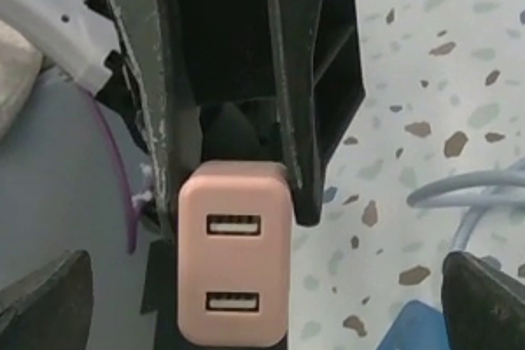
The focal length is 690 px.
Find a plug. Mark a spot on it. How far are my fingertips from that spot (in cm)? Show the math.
Where the fingertips would meet: pixel (266, 266), depth ≈ 14.9 cm
Plug: pixel (233, 203), depth ≈ 15.4 cm
Ahead = object depth − fingertip depth = 15.4 − 14.9 = 0.5 cm
Right of the fingertips ≈ -0.7 cm
Down from the fingertips ≈ -1.3 cm
Straight-line distance = √(ahead² + right² + down²) = √(0.5² + (-0.7)² + (-1.3)²) = 1.6 cm
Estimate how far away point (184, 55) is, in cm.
21.6
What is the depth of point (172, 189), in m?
0.172
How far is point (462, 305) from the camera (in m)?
0.131
